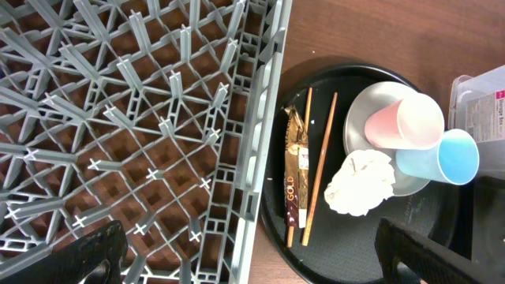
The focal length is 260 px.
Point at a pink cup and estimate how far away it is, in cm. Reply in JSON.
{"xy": [404, 126], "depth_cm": 33.7}
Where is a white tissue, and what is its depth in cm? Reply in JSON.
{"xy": [360, 188], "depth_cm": 35.2}
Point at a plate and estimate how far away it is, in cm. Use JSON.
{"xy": [384, 93], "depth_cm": 41.8}
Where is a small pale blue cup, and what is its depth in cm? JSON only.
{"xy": [444, 164], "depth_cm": 36.4}
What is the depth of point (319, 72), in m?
0.396
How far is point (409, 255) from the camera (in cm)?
7.6
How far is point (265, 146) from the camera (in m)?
0.274
